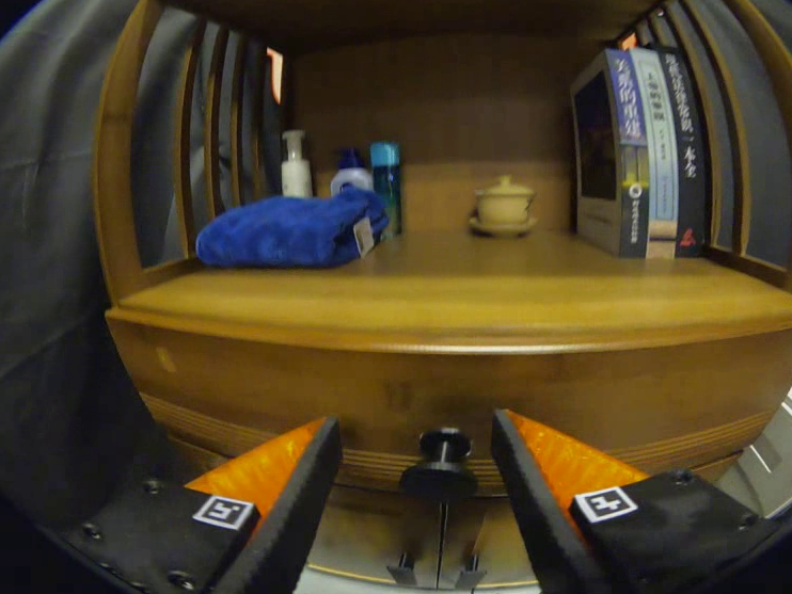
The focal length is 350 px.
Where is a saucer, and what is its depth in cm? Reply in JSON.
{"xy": [513, 228], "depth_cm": 39.5}
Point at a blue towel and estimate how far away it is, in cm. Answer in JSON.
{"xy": [281, 231], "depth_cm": 28.2}
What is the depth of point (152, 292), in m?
0.233
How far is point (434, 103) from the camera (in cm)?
47.0
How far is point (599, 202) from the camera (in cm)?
34.9
